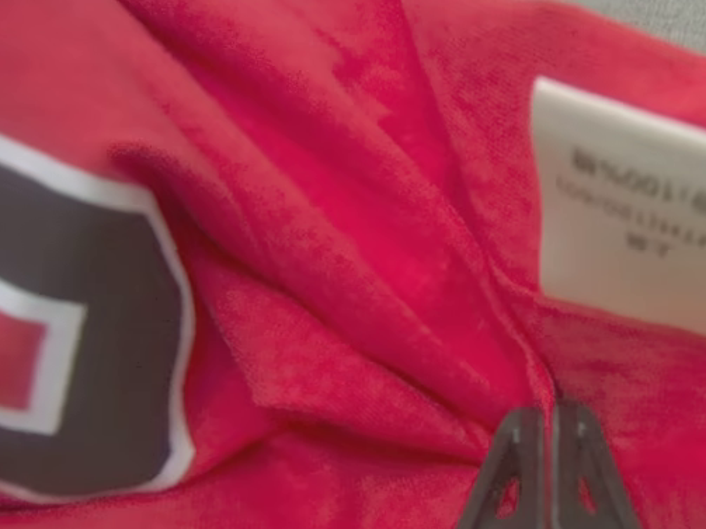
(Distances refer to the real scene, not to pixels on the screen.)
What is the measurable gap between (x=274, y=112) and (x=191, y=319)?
0.031 metres

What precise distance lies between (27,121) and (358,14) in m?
0.054

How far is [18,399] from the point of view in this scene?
86mm

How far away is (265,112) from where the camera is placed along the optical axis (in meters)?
0.107

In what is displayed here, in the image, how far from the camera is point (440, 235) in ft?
0.326

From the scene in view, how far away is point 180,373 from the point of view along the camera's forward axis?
0.317 feet

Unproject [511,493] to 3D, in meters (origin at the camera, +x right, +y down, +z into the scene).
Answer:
(0.018, 0.028, 0.080)

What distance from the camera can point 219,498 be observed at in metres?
0.094

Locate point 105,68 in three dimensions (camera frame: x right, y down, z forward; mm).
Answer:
(-28, -22, 93)

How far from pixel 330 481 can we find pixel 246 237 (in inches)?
1.35

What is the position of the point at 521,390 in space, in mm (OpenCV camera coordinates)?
(23, 18, 95)

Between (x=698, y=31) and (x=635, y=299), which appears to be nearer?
(x=635, y=299)

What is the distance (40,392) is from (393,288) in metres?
0.043

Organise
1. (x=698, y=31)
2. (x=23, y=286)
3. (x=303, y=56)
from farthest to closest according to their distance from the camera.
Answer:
1. (x=698, y=31)
2. (x=303, y=56)
3. (x=23, y=286)

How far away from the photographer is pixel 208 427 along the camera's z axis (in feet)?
0.318

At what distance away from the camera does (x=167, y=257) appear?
0.095 meters

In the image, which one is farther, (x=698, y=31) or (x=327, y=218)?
(x=698, y=31)

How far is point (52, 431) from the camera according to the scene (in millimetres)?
89

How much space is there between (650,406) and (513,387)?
0.064 feet

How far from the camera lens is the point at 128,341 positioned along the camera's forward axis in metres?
0.091

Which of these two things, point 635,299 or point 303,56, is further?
point 303,56

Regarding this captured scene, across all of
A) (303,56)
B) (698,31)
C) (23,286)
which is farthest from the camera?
(698,31)
